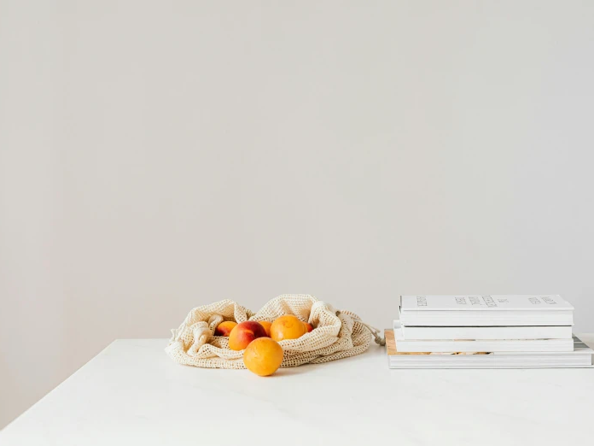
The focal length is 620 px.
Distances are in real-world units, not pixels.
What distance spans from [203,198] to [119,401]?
1.90 m

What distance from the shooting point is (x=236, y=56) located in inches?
115

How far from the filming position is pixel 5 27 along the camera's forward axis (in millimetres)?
2923

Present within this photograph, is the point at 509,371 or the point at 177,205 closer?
the point at 509,371

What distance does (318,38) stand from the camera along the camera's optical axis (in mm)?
2917

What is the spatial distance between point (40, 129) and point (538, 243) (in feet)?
7.93

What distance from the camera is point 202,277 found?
2953mm

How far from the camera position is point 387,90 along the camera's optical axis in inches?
115

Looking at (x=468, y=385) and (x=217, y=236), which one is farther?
(x=217, y=236)

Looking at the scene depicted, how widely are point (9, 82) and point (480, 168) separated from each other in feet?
7.40

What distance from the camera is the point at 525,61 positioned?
2908 millimetres

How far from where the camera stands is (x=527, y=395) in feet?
3.56

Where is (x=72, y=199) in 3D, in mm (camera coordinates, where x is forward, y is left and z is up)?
(2957, 1068, 112)

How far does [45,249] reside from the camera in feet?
9.71

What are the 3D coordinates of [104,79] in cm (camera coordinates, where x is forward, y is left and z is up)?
(293, 91, 67)

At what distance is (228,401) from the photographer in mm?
1083

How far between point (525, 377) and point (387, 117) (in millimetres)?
1906

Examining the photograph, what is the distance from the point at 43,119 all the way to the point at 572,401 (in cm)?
265

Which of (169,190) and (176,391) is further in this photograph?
(169,190)

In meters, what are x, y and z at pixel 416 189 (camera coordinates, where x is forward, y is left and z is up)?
(2.93, -0.57, 0.16)

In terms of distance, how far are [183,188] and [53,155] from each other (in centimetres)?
64
